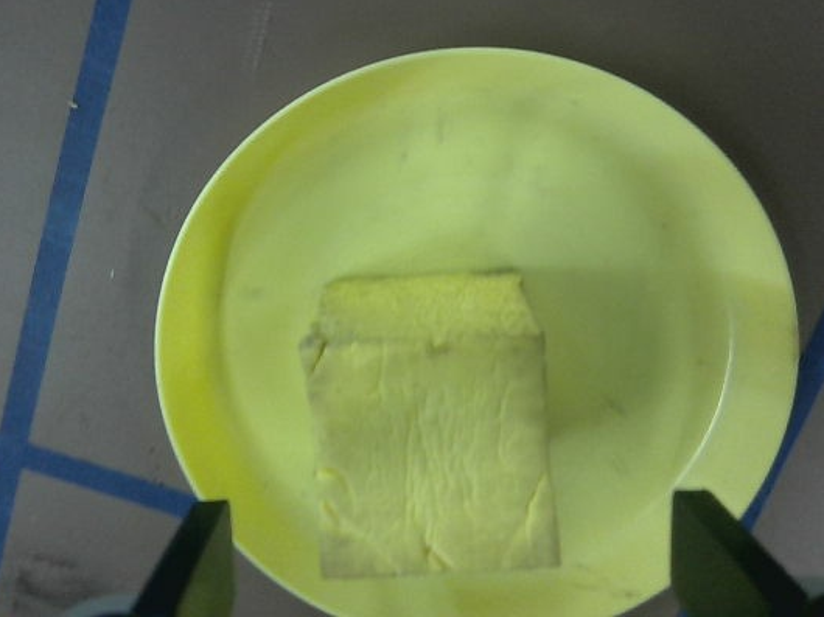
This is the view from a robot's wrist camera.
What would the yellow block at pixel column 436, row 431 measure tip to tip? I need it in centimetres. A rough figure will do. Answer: around 8 centimetres
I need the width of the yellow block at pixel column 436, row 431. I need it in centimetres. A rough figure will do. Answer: around 5 centimetres
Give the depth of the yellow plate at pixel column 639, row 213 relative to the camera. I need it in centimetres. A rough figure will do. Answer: around 21 centimetres
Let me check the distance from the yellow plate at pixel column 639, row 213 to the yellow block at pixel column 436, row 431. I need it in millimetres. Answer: around 93 millimetres
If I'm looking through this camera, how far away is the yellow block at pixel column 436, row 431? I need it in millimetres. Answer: around 166 millimetres
